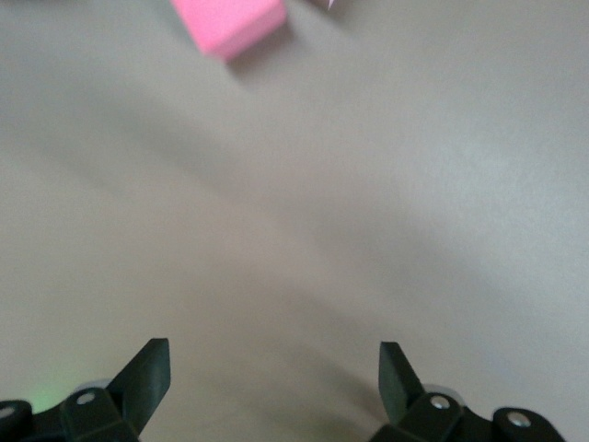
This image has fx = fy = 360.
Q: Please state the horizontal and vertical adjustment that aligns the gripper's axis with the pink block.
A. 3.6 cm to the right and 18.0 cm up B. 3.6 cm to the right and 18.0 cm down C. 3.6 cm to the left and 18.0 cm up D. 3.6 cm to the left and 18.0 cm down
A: C
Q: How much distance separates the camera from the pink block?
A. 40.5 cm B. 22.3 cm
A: B
